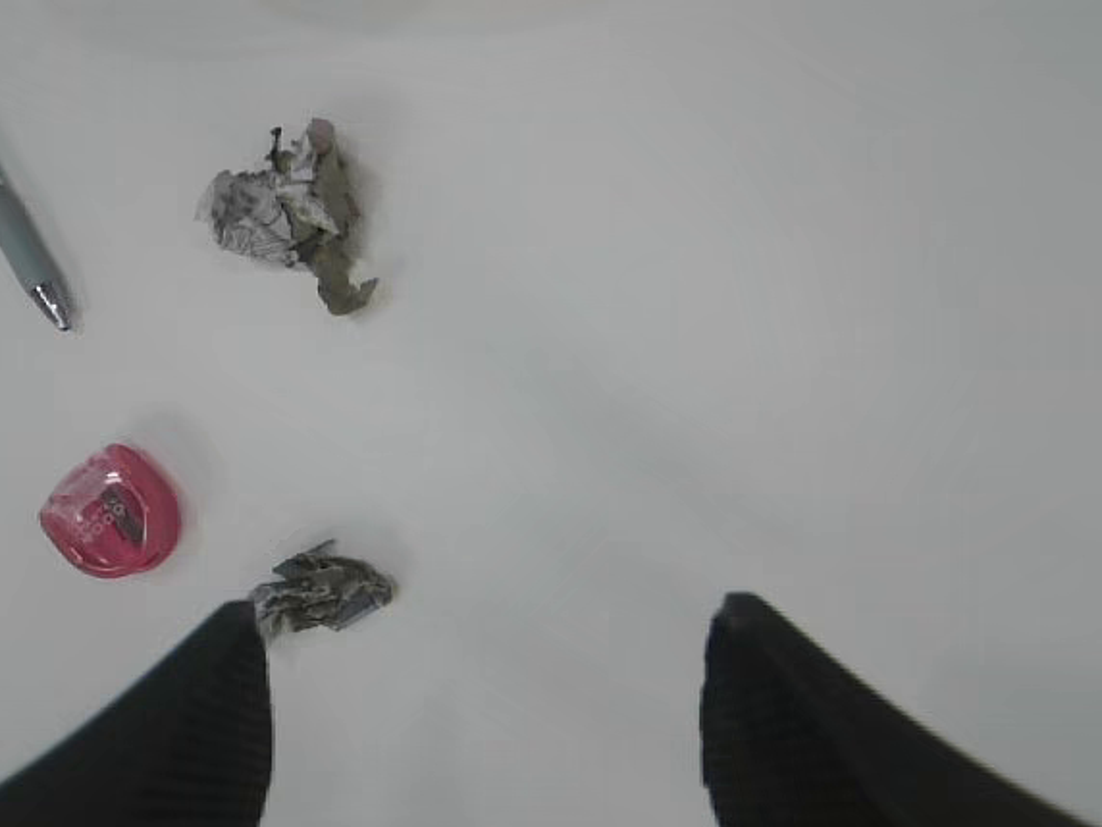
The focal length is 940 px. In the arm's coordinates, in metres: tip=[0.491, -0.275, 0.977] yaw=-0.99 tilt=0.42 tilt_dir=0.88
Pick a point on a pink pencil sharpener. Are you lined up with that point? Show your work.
Pink pencil sharpener: at (110, 519)
Spot straight below the gripper: (545, 487)
Gap right in the image ≈ -0.141 m
Gap up in the image ≈ -0.009 m
Image right, in the arm's axes = (cos(yaw), sin(yaw)) = (cos(-0.99), sin(-0.99)) = (0.549, -0.836)
Image up, in the arm's axes = (-sin(yaw), cos(yaw)) = (0.836, 0.549)
Move = gap right × image right + gap up × image up = -0.141 × (0.549, -0.836) + (-0.009) × (0.836, 0.549) = (-0.085, 0.113) m
Target = tip + move = (0.491, -0.275) + (-0.085, 0.113) = (0.406, -0.162) m
Distance to move = √((-0.085)² + 0.113²) = 0.141 m
Lined up (within 0.02 m)? 0.141 ≥ 0.02, so no
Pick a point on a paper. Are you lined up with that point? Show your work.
Paper: at (286, 213)
Spot straight below the gripper: (545, 487)
Gap right in the image ≈ -0.086 m
Gap up in the image ≈ 0.093 m
Image right, in the arm's axes = (cos(yaw), sin(yaw)) = (cos(-0.99), sin(-0.99)) = (0.549, -0.836)
Image up, in the arm's axes = (-sin(yaw), cos(yaw)) = (0.836, 0.549)
Move = gap right × image right + gap up × image up = -0.086 × (0.549, -0.836) + 0.093 × (0.836, 0.549) = (0.031, 0.123) m
Target = tip + move = (0.491, -0.275) + (0.031, 0.123) = (0.522, -0.152) m
Distance to move = √(0.031² + 0.123²) = 0.127 m
Lined up (within 0.02 m)? 0.127 ≥ 0.02, so no
